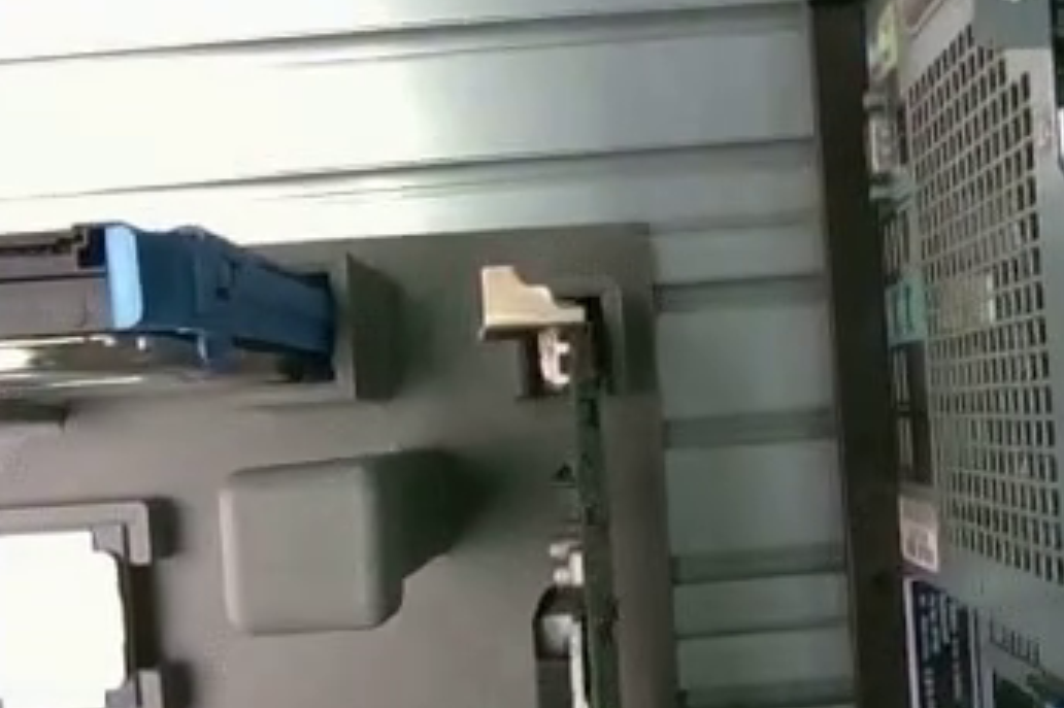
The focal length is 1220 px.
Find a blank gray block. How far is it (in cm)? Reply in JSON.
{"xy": [323, 539], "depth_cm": 21.0}
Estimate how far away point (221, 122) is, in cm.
35.5
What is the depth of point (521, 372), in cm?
31.3
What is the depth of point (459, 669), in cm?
35.2
